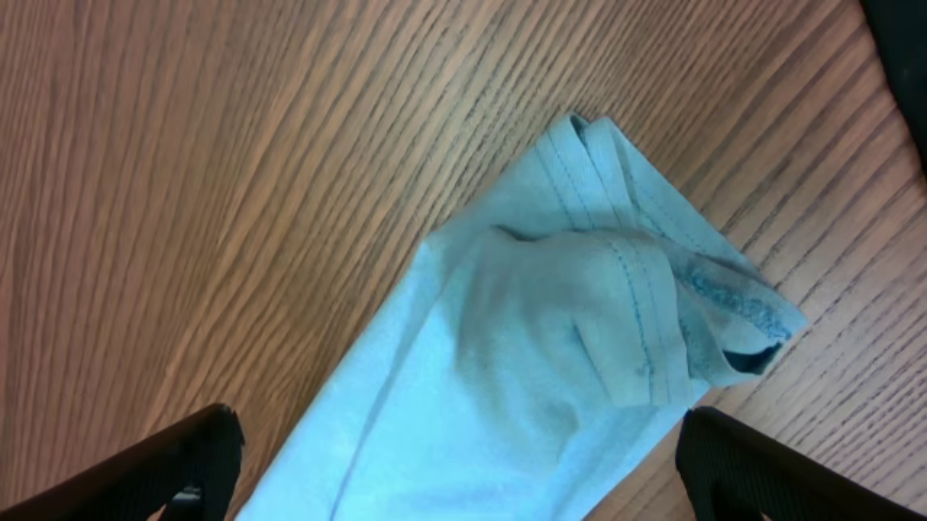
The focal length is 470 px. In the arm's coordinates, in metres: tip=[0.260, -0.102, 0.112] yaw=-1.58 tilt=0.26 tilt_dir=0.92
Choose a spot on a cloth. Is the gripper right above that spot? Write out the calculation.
Cloth: at (577, 306)
Where the gripper would land: (506, 297)
Error right in the image: about 0.025 m
Error up in the image: about 0.000 m
Image right, in the arm's axes = (cos(yaw), sin(yaw)) = (cos(-1.58), sin(-1.58)) = (-0.009, -1.000)
Image up, in the arm's axes = (-sin(yaw), cos(yaw)) = (1.000, -0.009)
Move = error right * image right + error up * image up = 0.025 * (-0.009, -1.000) + 0.000 * (1.000, -0.009) = (0.000, -0.025) m
New position = tip + move = (0.260, -0.102) + (0.000, -0.025) = (0.260, -0.127) m
Distance to move = sqrt(0.000^2 + (-0.025)^2) = 0.025 m
Lined up (within 0.02 m)? 0.025 >= 0.02, so no
